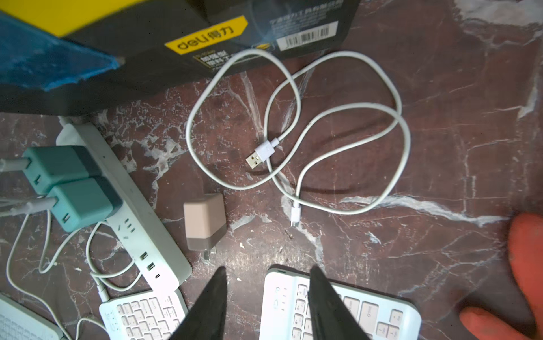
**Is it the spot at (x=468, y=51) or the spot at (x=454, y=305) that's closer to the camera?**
spot at (x=468, y=51)

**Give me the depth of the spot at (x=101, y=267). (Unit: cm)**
28.0

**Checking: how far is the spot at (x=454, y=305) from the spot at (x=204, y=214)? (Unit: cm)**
24.3

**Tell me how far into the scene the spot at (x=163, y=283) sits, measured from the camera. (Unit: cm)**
22.1

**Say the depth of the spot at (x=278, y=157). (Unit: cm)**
19.6

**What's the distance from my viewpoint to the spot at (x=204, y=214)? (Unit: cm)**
18.0

